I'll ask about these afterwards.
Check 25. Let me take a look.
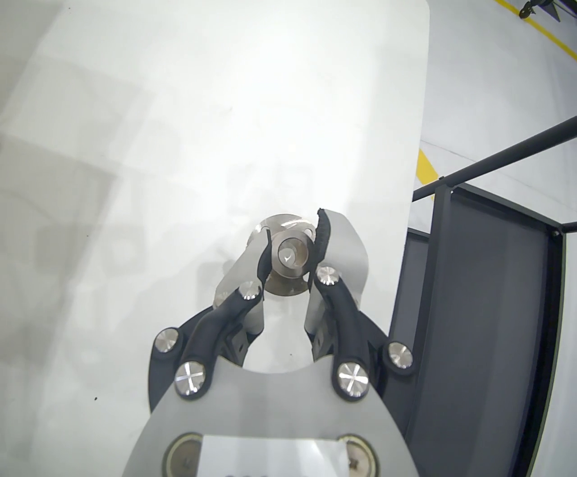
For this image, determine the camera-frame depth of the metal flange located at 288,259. 123 millimetres
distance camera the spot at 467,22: 1111 millimetres
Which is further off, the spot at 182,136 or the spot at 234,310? the spot at 182,136
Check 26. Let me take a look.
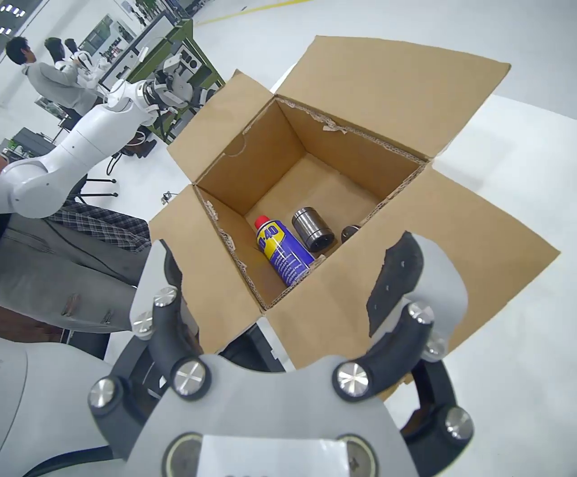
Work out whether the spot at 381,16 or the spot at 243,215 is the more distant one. the spot at 381,16
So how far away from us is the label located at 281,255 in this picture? 364 millimetres
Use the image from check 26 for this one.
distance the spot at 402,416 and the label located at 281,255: 281 millimetres
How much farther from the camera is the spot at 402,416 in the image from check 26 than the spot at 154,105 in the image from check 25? 101 millimetres
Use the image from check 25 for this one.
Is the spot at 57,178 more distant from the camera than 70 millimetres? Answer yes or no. yes
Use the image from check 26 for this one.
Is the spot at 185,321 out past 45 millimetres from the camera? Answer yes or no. yes
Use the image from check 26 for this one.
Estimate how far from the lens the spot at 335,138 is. 336 millimetres
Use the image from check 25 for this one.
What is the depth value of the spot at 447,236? 436 millimetres
